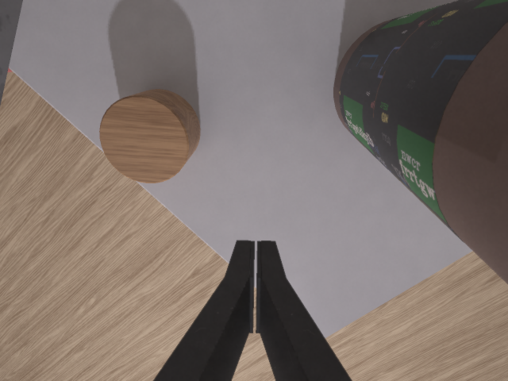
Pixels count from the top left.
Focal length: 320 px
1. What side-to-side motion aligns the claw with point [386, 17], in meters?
0.060 meters to the right.
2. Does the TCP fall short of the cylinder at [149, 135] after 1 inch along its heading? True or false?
True.
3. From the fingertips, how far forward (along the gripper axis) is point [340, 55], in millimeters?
~87 millimeters.
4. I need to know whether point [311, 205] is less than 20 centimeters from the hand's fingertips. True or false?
True.
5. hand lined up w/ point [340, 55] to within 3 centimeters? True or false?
False.
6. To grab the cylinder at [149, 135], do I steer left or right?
Left.
